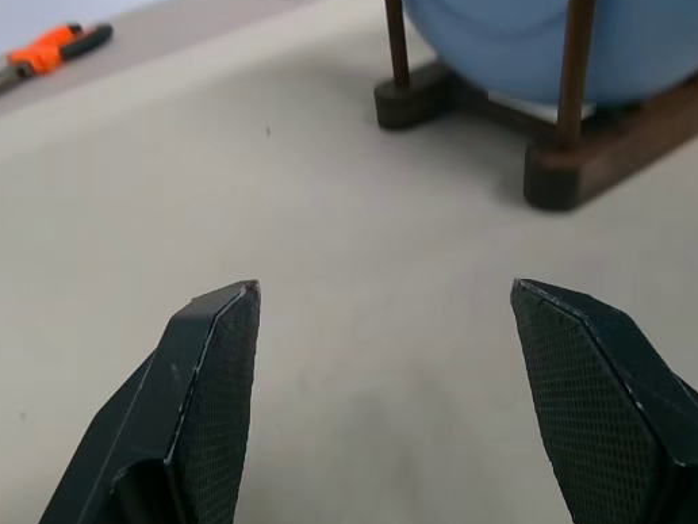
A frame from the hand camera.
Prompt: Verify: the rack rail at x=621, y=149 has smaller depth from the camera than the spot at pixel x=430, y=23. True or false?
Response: True.

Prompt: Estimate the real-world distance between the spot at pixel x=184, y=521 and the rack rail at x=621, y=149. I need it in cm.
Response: Somewhere around 18.2 centimeters.

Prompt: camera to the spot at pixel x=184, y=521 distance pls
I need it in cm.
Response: Roughly 6.2 centimeters.

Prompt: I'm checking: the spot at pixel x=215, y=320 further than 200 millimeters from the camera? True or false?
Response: False.

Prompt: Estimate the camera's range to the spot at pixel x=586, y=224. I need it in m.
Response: The camera is 0.179 meters from the spot at pixel x=586, y=224.

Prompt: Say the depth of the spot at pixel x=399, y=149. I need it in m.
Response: It's 0.237 meters away.

